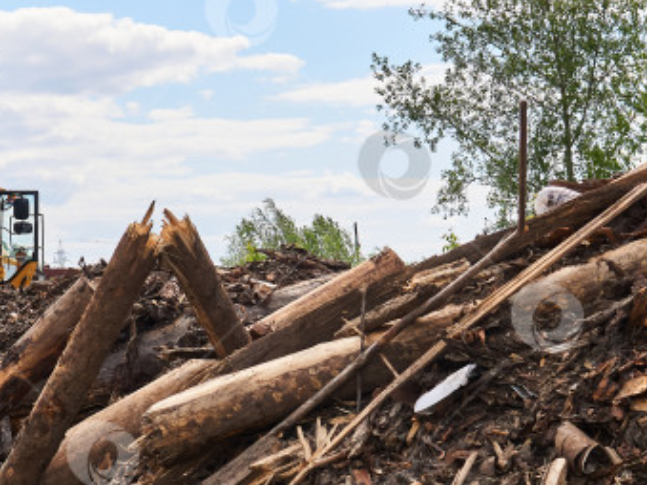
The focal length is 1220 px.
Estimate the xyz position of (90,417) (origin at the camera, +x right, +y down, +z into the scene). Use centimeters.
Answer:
(-113, 85, 583)

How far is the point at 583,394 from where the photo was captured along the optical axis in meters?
4.24

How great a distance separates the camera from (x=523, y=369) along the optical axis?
4531 mm

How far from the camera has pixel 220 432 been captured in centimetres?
485

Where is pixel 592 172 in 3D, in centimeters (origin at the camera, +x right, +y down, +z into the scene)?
(465, -118, 2199)

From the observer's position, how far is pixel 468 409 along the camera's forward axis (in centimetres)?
447

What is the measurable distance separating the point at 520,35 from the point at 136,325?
18512 mm

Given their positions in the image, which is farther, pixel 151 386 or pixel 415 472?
pixel 151 386

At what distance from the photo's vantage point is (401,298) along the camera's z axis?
5.22 m

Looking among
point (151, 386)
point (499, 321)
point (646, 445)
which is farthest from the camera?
point (151, 386)

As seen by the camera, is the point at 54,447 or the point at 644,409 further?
the point at 54,447

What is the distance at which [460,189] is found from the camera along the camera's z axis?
2539cm

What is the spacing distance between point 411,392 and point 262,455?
0.62 metres

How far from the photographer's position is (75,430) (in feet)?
18.5

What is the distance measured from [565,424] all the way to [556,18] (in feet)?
66.7

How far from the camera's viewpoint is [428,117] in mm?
25397

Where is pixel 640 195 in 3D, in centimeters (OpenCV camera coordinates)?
(132, -19, 530)

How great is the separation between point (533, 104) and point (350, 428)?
796 inches

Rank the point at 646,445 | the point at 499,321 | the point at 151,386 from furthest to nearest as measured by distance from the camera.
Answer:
1. the point at 151,386
2. the point at 499,321
3. the point at 646,445

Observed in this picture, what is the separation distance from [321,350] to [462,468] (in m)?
1.05

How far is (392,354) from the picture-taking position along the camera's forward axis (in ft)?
15.9

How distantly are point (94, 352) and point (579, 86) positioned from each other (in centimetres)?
1940

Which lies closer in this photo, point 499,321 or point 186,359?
point 499,321
